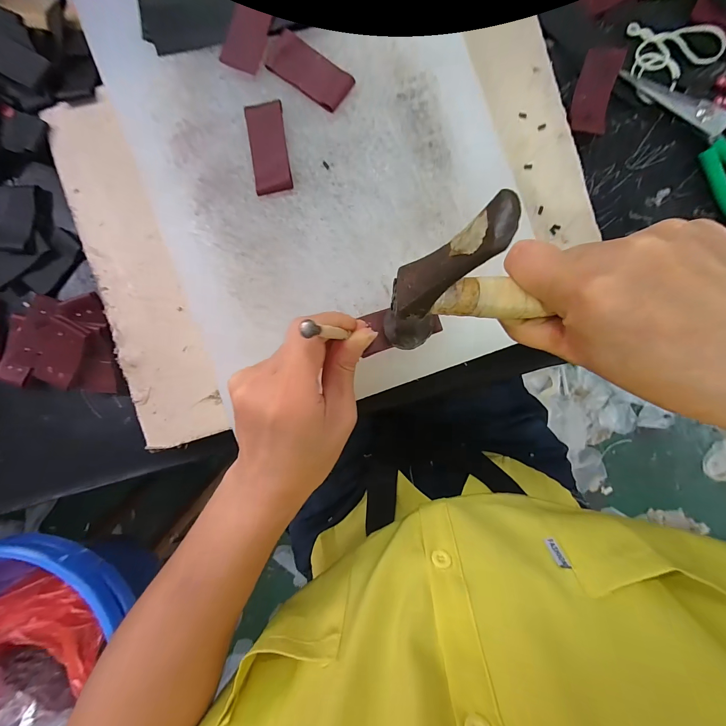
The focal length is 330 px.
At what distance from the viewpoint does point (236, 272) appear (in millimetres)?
245

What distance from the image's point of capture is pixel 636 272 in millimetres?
128

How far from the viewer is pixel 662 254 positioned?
0.126 m

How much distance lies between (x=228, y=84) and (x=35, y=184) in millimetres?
212

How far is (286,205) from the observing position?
0.241 metres

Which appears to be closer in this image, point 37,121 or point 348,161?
point 348,161

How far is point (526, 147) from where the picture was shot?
0.250 meters

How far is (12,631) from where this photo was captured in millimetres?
340

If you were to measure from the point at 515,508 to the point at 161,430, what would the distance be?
286 millimetres

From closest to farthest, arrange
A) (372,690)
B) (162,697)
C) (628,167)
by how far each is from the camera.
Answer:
1. (372,690)
2. (162,697)
3. (628,167)

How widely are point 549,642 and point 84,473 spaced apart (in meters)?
0.381

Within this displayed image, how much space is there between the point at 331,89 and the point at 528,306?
0.685 feet

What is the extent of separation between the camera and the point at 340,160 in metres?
0.239

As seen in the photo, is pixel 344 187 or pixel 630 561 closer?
pixel 630 561

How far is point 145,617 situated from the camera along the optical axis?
19.8 cm

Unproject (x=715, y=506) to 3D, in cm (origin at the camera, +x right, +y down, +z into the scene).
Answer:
(110.8, 45.3, 103.1)

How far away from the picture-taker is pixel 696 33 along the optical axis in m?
0.257

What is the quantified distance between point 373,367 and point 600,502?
1127 millimetres

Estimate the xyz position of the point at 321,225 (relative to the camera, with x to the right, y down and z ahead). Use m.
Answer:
(-0.030, -0.101, 0.241)

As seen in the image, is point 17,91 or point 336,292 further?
point 17,91

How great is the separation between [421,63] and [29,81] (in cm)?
30.4

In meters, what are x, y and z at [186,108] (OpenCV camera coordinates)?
(-0.131, -0.189, 0.243)

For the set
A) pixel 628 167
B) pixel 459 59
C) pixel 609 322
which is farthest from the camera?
pixel 628 167
